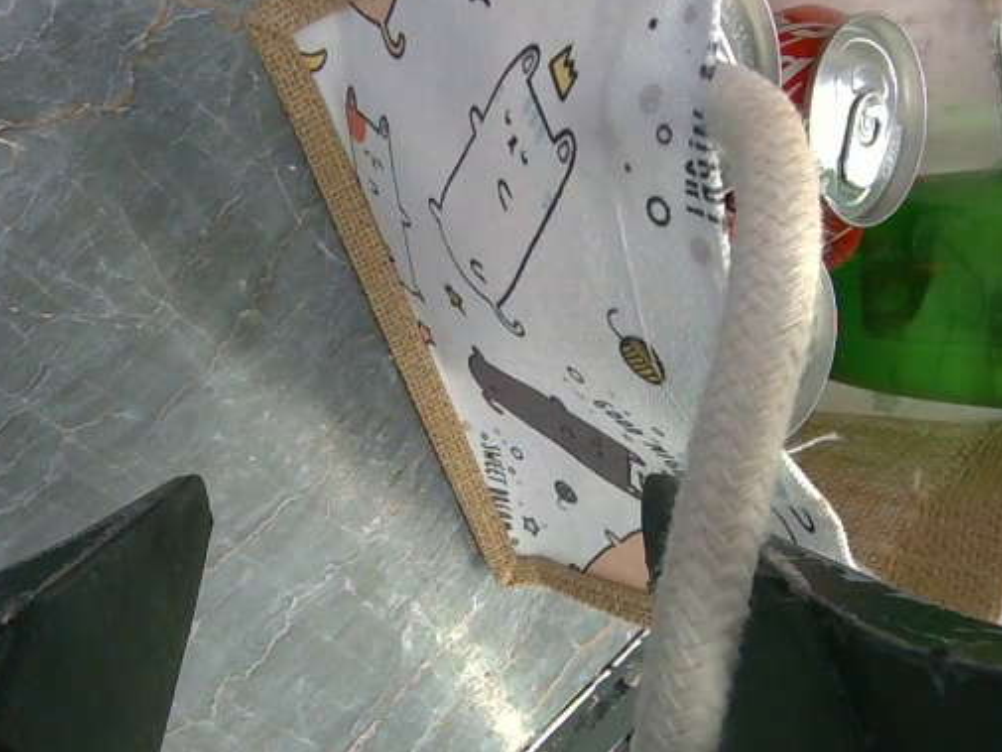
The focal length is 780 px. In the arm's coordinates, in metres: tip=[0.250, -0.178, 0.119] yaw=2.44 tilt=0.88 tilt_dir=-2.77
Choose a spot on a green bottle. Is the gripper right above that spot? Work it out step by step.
Green bottle: at (947, 288)
Where the gripper would land: (247, 410)
Gap right in the image: about 0.170 m
Gap up in the image: about 0.038 m
Image right, in the arm's axes = (cos(yaw), sin(yaw)) = (cos(2.44), sin(2.44)) = (-0.764, 0.645)
Image up, in the arm's axes = (-sin(yaw), cos(yaw)) = (-0.645, -0.764)
Move = gap right * image right + gap up * image up = 0.170 * (-0.764, 0.645) + 0.038 * (-0.645, -0.764) = (-0.154, 0.081) m
Target = tip + move = (0.250, -0.178) + (-0.154, 0.081) = (0.096, -0.097) m
Length of the move = sqrt((-0.154)^2 + 0.081^2) = 0.174 m
Lined up (within 0.02 m)? 0.174 >= 0.02, so no
